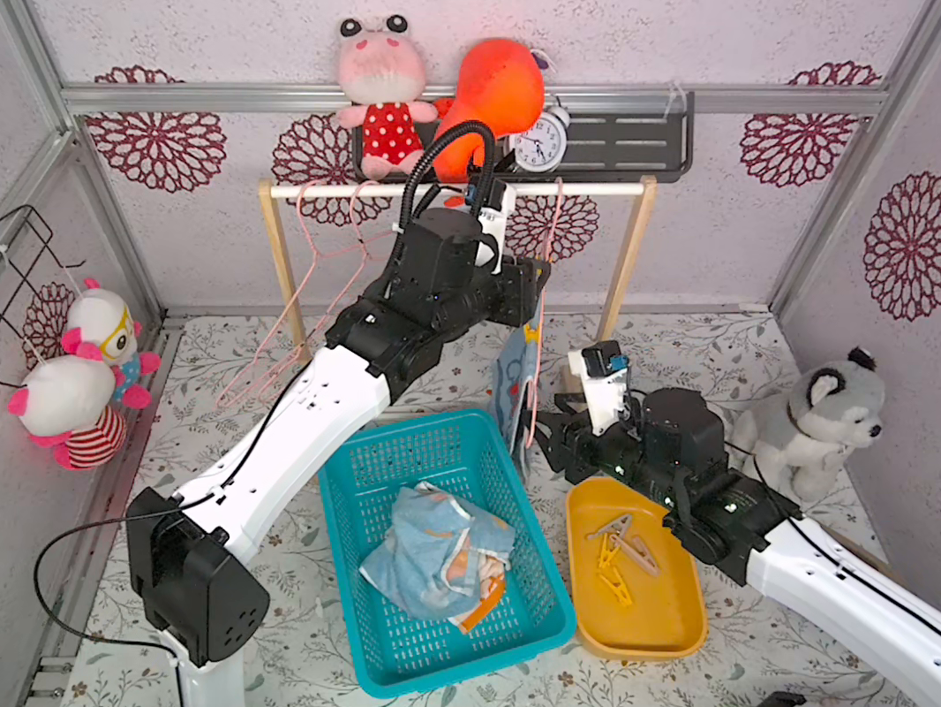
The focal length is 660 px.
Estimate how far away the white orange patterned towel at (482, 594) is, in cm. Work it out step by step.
Edge pixels: (467, 632), (498, 556)
Physical size ~ 10.7 cm
Size in pixels = sqrt((498 - 467)**2 + (632 - 556)**2) = 82 px
Distance = focal length * physical size / size in pixels = 660 * 10.7 / 82 = 86.1 cm
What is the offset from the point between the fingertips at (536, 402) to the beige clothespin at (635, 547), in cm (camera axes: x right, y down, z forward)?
16.2, 21.0, 15.6
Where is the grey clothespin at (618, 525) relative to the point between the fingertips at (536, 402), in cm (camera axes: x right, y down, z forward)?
14.6, 18.5, 18.4
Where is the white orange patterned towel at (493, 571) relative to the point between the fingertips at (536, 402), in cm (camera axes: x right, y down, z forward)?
-4.0, 23.4, 12.7
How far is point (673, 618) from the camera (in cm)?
87.5
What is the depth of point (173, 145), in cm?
101.7
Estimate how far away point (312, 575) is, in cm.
91.5
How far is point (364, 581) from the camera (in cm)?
87.5
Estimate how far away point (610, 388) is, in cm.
65.7
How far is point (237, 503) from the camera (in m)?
0.472
